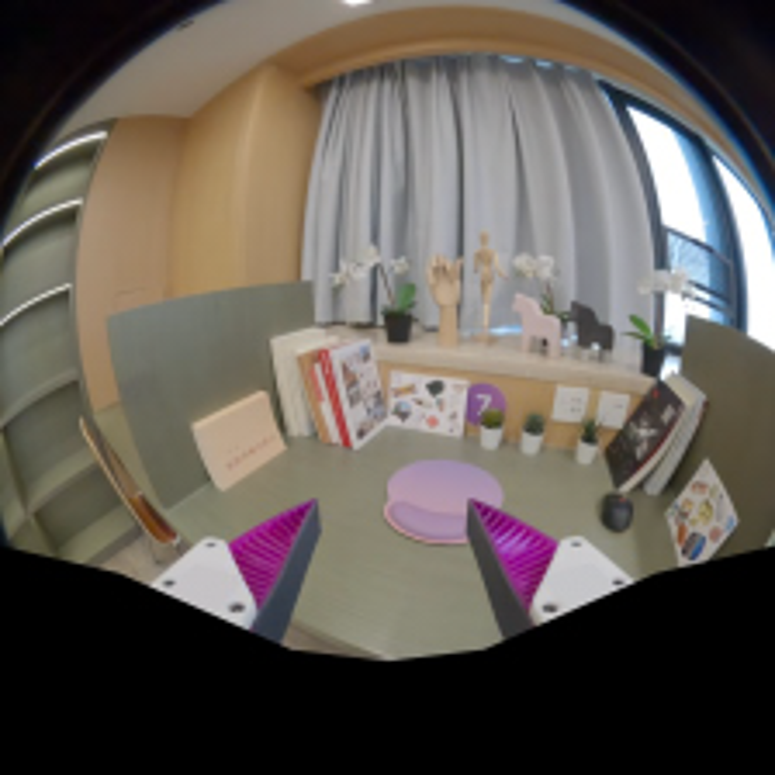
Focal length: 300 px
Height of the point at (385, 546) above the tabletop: 0.0 inches
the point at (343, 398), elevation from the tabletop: 5.2 inches
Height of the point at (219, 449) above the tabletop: 3.2 inches
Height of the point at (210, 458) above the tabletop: 2.9 inches
